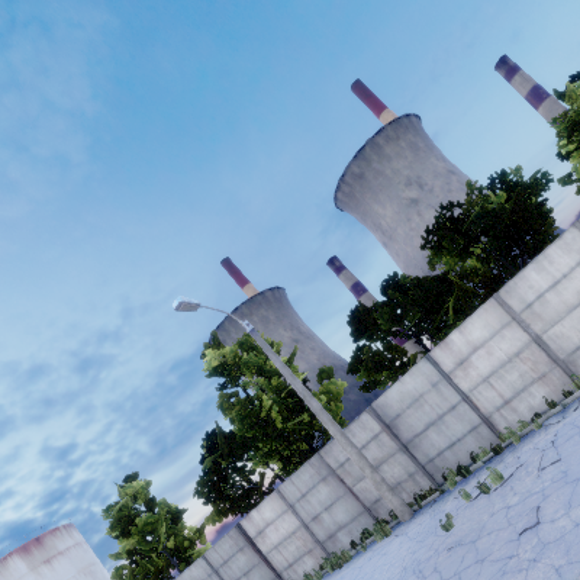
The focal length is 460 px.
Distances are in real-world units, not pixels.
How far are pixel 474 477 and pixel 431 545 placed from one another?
10.4ft

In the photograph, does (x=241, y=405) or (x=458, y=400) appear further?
(x=241, y=405)

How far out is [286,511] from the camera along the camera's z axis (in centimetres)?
1818

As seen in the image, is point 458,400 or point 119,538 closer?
point 458,400

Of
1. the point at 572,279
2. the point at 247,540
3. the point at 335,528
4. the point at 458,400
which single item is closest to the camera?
the point at 572,279

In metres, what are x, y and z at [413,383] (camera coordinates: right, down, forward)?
(4.28, 3.26, 15.17)

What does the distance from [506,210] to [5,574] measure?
56.6 metres

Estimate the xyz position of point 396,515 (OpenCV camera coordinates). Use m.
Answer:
(3.77, 7.99, 15.05)

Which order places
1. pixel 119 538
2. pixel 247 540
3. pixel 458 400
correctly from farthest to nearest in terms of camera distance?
1. pixel 119 538
2. pixel 247 540
3. pixel 458 400

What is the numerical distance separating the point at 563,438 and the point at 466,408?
436cm

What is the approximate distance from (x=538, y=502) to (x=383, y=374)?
468 inches

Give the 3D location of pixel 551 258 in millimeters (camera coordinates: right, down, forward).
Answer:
(7604, -847, 12898)

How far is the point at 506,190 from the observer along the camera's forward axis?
18.6 metres

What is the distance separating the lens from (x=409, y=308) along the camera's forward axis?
17.0 meters

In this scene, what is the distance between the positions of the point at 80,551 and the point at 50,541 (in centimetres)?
357

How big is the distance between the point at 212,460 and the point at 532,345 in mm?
18255

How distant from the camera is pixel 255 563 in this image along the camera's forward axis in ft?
62.6

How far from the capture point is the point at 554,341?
507 inches

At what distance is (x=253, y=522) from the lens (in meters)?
19.1

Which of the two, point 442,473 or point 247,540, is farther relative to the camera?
point 247,540

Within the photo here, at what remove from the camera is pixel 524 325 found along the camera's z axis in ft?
43.5

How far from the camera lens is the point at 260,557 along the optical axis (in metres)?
18.9

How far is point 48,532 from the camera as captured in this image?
5065 centimetres
